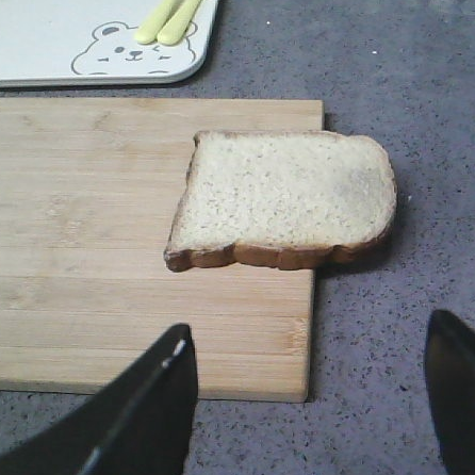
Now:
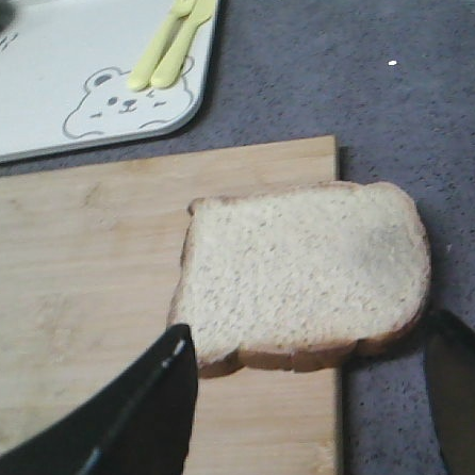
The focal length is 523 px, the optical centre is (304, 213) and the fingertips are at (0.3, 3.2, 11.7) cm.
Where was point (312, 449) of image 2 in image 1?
[289, 323]
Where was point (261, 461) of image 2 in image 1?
[247, 328]
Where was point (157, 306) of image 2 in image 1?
[162, 212]
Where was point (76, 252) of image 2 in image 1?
[86, 164]
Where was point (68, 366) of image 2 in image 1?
[79, 249]
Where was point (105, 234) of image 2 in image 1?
[114, 153]
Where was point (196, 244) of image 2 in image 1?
[201, 165]
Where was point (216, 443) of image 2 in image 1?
[209, 313]
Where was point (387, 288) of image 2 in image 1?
[360, 213]
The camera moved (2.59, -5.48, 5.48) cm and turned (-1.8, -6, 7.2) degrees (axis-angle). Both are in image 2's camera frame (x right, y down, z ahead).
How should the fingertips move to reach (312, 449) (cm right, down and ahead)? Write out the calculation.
Same point in image 1: (289, 323)
Lens distortion: small
With the camera's turn undone = (289, 323) rotated by (1.8, 6, -7.2) degrees = (357, 304)
Shift in y = 304 - 449 = -145 px
Pixels from centre = 304 - 213 = 91 px
Depth = (focal length * move down - pixels from centre * move ahead) / shift = (523 * (-5.48) - 91 * 5.48) / (-145) = (-2866.04 - 498.68) / (-145) = -3364.72 / (-145) = 23.2 cm
Right of the camera = (x - centre x) * depth / focal length = (312 - 304) * 23.2 / 523 = 0.4 cm
Down from the camera = (y - centre y) * depth / focal length = (449 - 213) * 23.2 / 523 = 10.5 cm
Offset = (right, down, depth) - fingertips = (0.4, 10.5, 23.2) - (0.3, 3.2, 11.7) = (0.1, 7.3, 11.5) cm
Is that point where the fingertips would close? no
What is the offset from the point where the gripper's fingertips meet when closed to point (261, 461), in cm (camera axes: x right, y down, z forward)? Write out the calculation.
Same point in image 1: (247, 328)
Lens distortion: small
With the camera's turn undone = (247, 328) rotated by (1.8, 6, -7.2) degrees = (316, 313)
Shift in y = 313 - 461 = -148 px
Pixels from centre = 313 - 213 = 100 px
Depth = (focal length * move down - pixels from centre * move ahead) / shift = (523 * (-5.48) - 100 * 5.48) / (-148) = (-2866.04 - 548) / (-148) = -3414.04 / (-148) = 23.1 cm
Right of the camera = (x - centre x) * depth / focal length = (261 - 304) * 23.1 / 523 = -1.9 cm
Down from the camera = (y - centre y) * depth / focal length = (461 - 213) * 23.1 / 523 = 11.0 cm
Offset = (right, down, depth) - fingertips = (-1.9, 11.0, 23.1) - (0.3, 3.2, 11.7) = (-2.2, 7.8, 11.4) cm
Is that point where the fingertips would close? no
